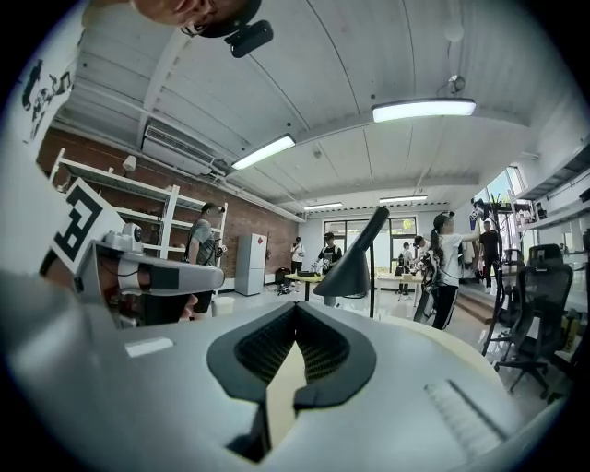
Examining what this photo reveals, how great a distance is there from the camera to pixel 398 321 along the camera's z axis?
0.607 meters

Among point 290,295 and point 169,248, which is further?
point 290,295

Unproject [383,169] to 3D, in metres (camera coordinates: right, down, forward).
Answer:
(1.698, -1.273, 2.318)

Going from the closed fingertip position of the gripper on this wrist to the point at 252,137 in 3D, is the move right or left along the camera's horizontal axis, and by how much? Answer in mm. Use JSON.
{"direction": "left", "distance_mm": 688}

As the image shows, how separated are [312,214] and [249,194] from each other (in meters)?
2.895

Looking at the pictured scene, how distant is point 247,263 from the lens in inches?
118.64

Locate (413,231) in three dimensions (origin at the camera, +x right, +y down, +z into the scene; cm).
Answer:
(379.1, -8.3, 376.4)

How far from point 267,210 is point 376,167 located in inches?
127.19

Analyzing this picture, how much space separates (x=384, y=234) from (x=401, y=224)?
0.657 m

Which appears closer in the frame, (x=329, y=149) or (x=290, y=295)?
(x=329, y=149)

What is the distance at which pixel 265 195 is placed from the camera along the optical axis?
164.79 inches

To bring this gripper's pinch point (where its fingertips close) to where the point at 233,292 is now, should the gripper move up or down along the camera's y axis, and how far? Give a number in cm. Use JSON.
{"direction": "down", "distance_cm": 133.3}

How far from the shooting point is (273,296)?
309.7 centimetres

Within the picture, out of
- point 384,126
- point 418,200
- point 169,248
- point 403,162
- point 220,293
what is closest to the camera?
point 384,126

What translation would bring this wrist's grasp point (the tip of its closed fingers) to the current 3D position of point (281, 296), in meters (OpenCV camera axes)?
(-0.352, 1.420, 3.034)

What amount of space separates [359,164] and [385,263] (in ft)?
11.190

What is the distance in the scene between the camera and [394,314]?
2.142 m

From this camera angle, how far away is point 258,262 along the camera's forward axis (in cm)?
320.6

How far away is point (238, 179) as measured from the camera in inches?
125.60

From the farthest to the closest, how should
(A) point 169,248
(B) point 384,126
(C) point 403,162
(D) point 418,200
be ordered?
1. (D) point 418,200
2. (C) point 403,162
3. (A) point 169,248
4. (B) point 384,126

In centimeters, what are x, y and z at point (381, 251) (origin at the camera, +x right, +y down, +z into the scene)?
(284.9, 56.9, 428.0)

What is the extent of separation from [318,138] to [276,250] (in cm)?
357.5

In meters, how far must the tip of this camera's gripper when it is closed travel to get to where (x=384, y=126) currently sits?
2.315

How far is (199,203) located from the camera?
2.077 metres

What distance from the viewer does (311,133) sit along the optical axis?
1.646 meters

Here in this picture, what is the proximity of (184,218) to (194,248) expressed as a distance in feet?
5.697

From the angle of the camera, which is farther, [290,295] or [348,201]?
[348,201]
